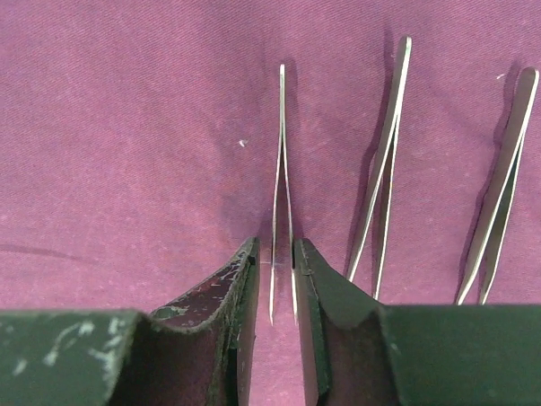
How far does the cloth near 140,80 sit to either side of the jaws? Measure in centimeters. Left: 5.2 centimeters.
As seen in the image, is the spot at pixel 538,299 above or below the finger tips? Below.
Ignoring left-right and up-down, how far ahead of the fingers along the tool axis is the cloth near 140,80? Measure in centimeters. 3.8 centimeters.
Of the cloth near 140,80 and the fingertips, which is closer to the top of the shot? The cloth near 140,80.
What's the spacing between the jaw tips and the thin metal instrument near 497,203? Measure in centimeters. 9.2 centimeters.
